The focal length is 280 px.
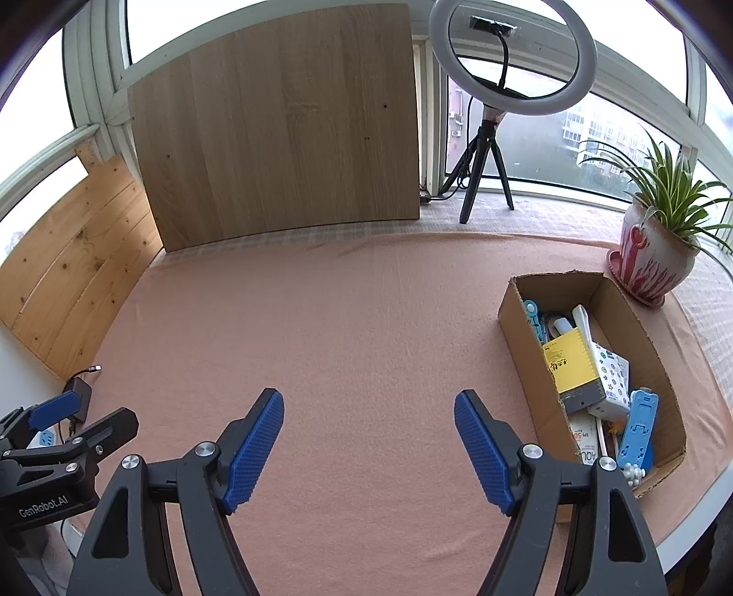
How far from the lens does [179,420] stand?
0.853ft

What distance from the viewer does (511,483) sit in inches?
2.39

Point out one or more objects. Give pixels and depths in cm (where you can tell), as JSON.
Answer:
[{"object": "blue plastic stand", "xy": [639, 429]}, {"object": "potted plant", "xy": [655, 248]}, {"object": "tripod", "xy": [478, 159], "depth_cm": 40.1}, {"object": "white patterned box", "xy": [612, 378]}, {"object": "yellow packet", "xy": [568, 362], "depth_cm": 22.7}, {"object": "cardboard box", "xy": [518, 317], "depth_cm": 25.9}]

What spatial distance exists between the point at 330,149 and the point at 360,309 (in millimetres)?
274

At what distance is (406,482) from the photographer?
0.215 m

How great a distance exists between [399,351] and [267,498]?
0.203m

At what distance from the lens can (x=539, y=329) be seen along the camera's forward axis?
0.276 metres

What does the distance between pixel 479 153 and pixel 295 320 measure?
1.317 ft

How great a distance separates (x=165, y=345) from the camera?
0.333m

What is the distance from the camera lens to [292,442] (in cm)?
24.5

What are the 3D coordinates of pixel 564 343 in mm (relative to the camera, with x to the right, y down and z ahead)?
(205, 26, 244)

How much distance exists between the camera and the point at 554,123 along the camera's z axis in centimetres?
43.1

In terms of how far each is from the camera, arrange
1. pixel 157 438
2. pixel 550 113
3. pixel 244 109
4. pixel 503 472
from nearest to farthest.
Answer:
pixel 503 472 < pixel 157 438 < pixel 550 113 < pixel 244 109

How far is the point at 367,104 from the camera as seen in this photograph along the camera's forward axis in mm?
350

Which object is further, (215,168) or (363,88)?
(215,168)

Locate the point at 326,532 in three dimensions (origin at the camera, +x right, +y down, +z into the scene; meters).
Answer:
(-0.035, 0.181, 0.188)

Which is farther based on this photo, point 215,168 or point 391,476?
point 215,168

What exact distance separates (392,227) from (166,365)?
416 mm
